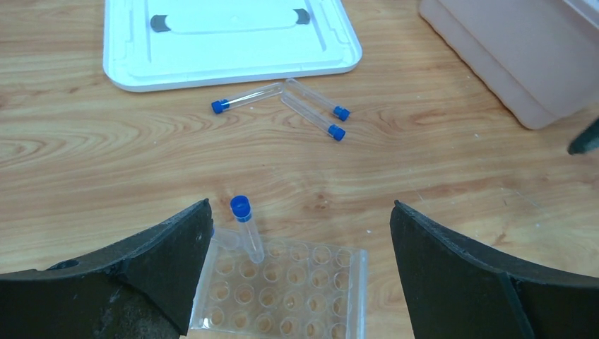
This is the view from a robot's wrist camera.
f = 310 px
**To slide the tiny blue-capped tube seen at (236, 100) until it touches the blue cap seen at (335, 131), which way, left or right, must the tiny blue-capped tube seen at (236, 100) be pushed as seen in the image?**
Right.

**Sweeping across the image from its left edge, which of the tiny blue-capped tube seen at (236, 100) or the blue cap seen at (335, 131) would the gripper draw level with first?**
The tiny blue-capped tube.

